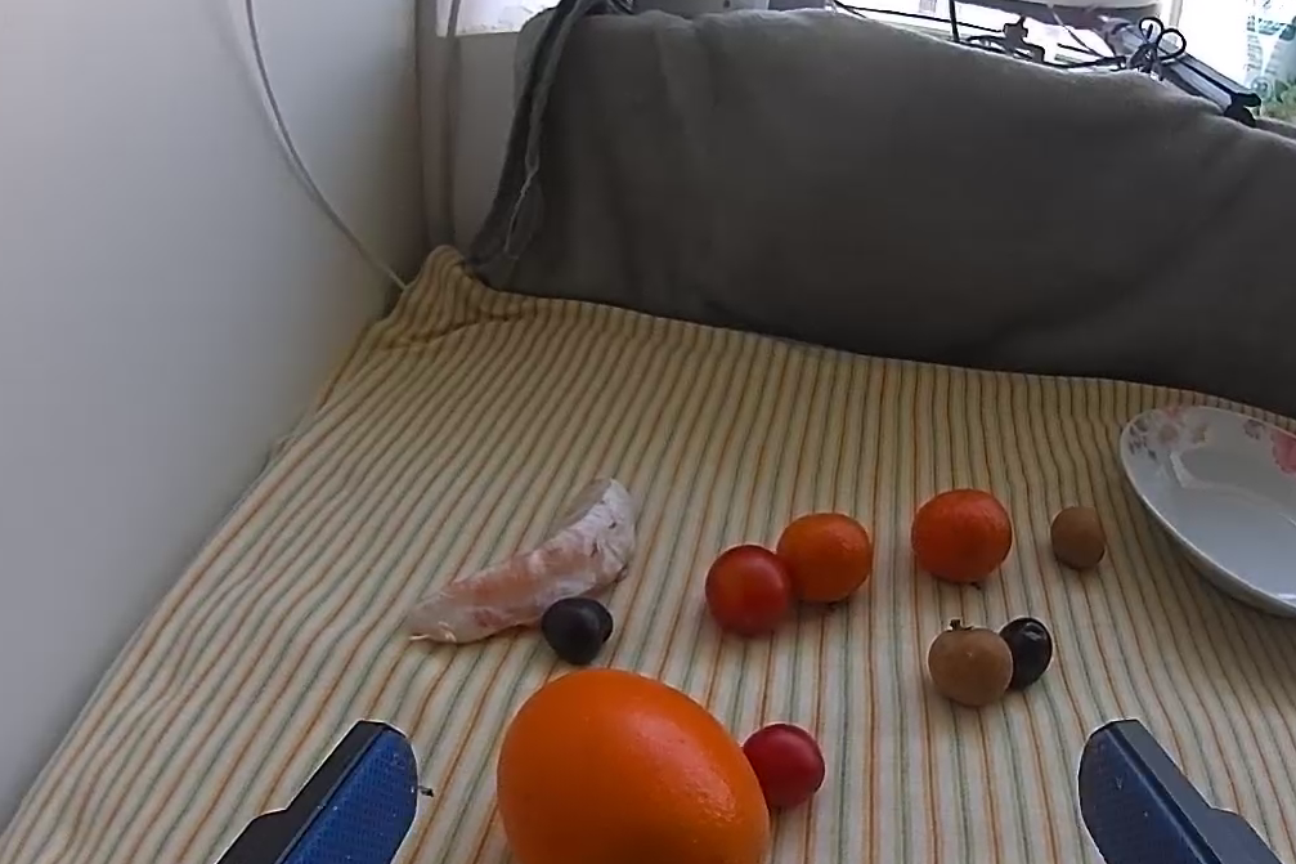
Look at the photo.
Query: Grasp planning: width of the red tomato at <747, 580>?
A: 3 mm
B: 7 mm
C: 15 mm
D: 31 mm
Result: D
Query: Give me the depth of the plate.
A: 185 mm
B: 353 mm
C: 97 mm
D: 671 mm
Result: B
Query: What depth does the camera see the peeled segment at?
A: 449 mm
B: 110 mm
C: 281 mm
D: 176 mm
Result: C
